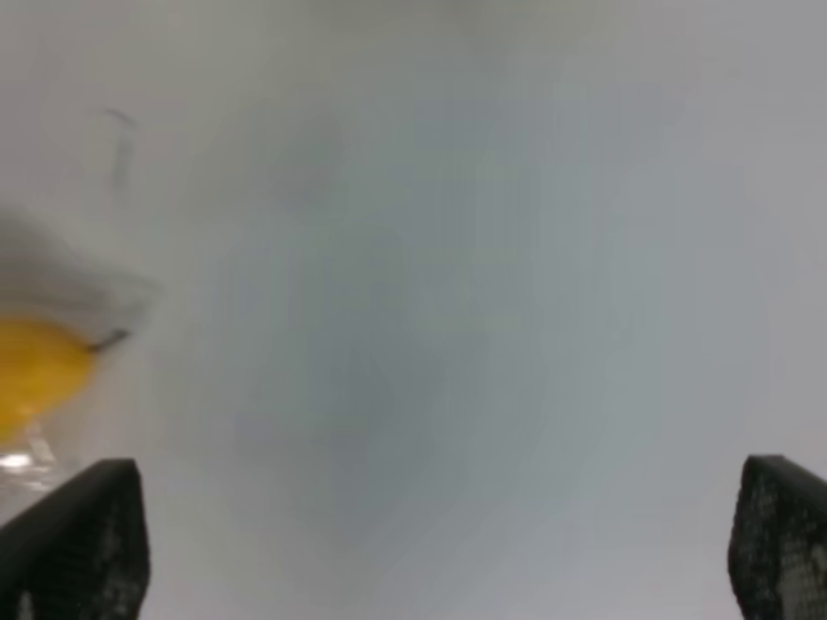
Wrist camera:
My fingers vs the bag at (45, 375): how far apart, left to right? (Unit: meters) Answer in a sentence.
Taken left-right from the claw, the bag at (45, 375) is located 0.171 m left.
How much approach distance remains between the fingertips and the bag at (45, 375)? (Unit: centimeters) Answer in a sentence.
The along-axis distance from the fingertips to the bag at (45, 375) works out to 22.3 cm.
